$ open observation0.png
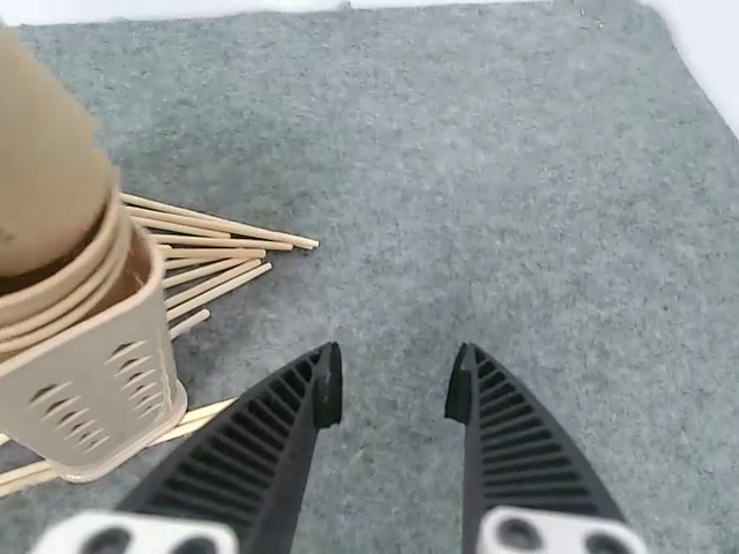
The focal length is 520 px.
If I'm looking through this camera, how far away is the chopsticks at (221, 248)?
13.8 inches
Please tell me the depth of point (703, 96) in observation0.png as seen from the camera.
18.0 inches
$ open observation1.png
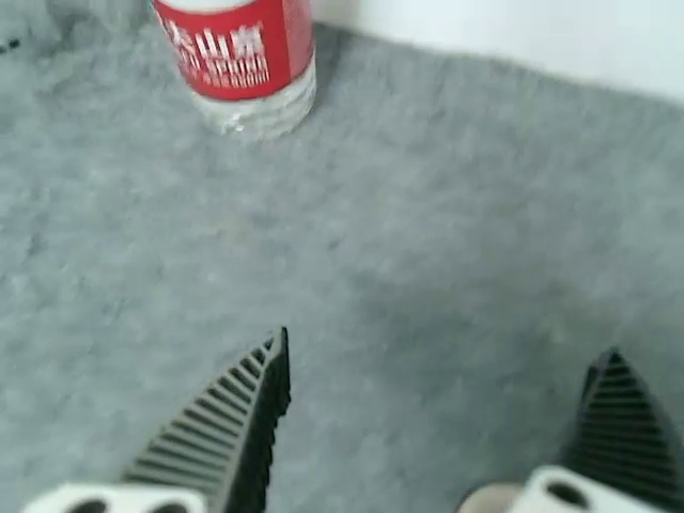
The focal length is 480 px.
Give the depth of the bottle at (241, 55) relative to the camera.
7.8 inches
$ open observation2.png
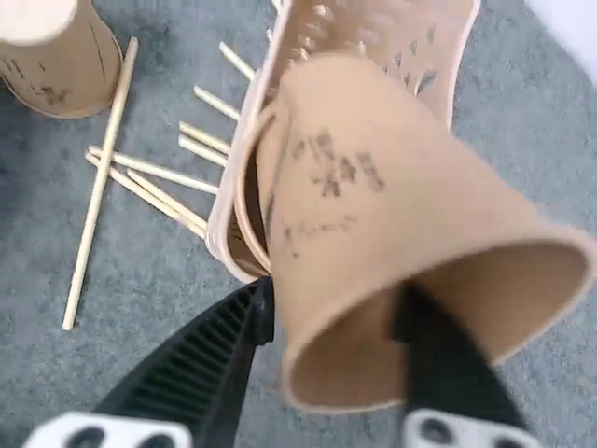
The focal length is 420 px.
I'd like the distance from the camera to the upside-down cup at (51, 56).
8.8 inches
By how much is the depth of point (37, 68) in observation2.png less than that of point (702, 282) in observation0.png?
5.5 inches
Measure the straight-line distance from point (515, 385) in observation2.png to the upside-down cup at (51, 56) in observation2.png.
16.6 inches
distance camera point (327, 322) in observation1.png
8.0 inches
